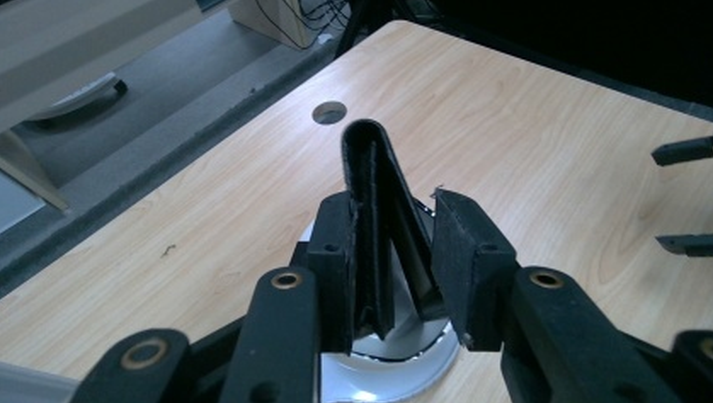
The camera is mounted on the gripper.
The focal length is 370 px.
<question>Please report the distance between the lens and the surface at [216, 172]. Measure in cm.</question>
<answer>Maybe 47.5 centimeters.</answer>
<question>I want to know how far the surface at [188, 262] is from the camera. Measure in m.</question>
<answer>Estimated at 0.403 meters.</answer>
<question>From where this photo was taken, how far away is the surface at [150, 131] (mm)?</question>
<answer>1447 millimeters or so.</answer>
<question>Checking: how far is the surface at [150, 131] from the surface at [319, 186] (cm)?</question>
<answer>Roughly 128.9 centimeters.</answer>
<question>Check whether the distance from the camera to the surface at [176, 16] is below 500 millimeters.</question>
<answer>No.</answer>
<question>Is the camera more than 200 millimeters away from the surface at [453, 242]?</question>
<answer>No.</answer>
